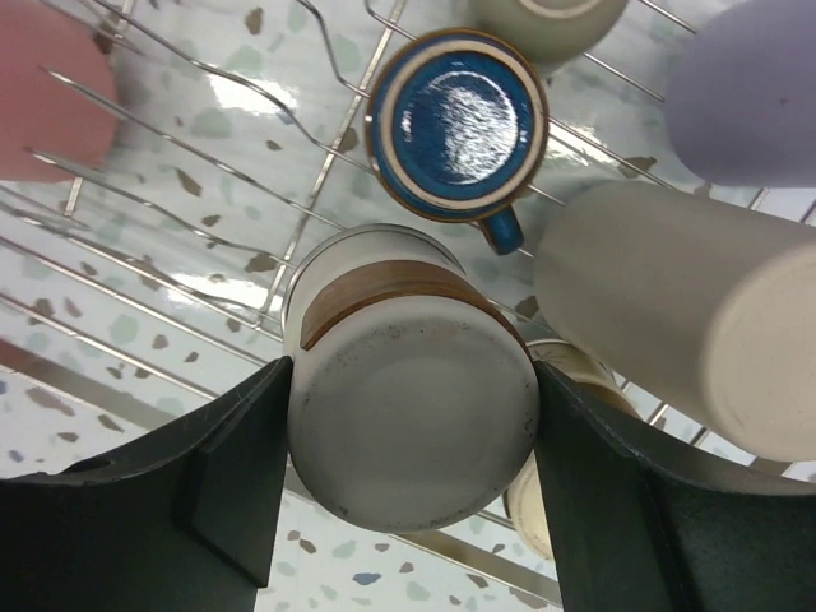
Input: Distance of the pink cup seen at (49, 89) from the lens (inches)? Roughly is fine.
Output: 7
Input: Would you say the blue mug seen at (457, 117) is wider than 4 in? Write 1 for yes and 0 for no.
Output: 0
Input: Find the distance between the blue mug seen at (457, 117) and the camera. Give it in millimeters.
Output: 154
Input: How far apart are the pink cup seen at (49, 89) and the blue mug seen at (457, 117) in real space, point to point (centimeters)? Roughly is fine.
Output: 16
